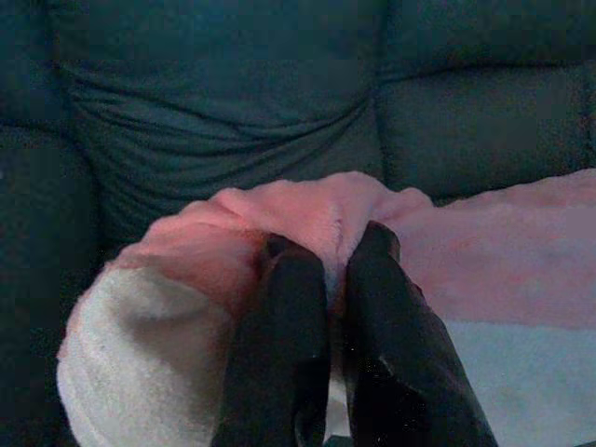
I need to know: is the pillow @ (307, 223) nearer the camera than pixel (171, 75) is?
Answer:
yes
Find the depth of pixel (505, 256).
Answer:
Estimated at 4.4 in.
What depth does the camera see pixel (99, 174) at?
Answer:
Its depth is about 21.2 in.
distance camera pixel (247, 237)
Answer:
The depth is 3.9 in.
